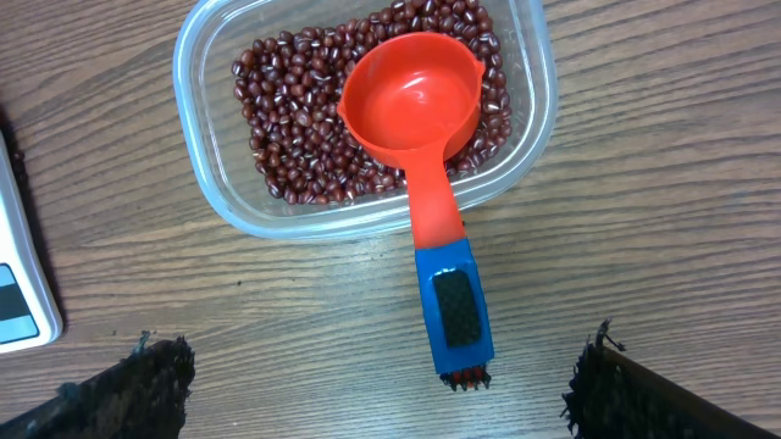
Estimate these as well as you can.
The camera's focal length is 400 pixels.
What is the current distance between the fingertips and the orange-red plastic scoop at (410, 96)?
Around 14.5 centimeters to the orange-red plastic scoop at (410, 96).
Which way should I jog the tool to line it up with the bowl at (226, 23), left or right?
The bowl? left.
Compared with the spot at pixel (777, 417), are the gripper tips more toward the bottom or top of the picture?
The gripper tips are nearer the top of the picture than the spot at pixel (777, 417).
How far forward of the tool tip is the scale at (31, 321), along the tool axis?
Approximately 14.4 centimeters.
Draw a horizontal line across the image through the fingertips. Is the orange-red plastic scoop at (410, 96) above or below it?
The orange-red plastic scoop at (410, 96) appears above the fingertips in the image.
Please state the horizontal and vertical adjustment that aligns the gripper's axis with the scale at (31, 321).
The alignment correction needed for the scale at (31, 321) in gripper coordinates is 24.8 centimeters left and 10.7 centimeters down.
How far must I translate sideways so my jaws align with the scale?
24.8 centimeters left, more or less.
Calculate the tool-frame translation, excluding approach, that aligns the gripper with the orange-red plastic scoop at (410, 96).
To line the gripper up with the orange-red plastic scoop at (410, 96) in its own frame, it should move 1.1 centimeters right and 4.3 centimeters up.
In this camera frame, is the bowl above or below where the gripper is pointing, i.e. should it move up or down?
That's a move up.
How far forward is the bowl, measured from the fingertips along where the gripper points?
About 12.7 centimeters.
